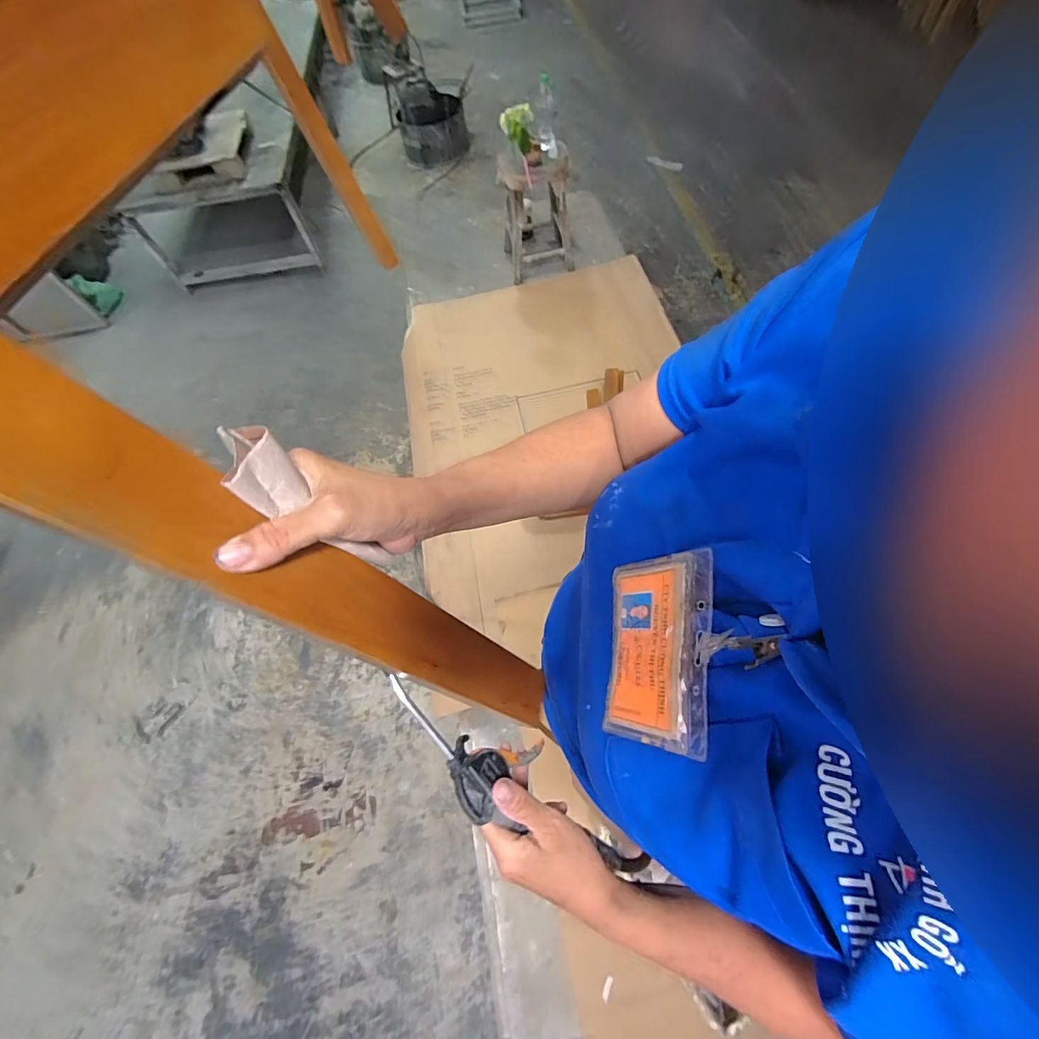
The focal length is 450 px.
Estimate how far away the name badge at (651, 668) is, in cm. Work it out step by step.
Edge pixels: (683, 551), (675, 754)
Physical span ≈ 11.4 cm
Span in pixels = sqrt((683 - 675)^2 + (754 - 551)^2) = 203 px
Depth = focal length * physical span / span in pixels = 450 * 11.4 / 203 = 25.3 cm
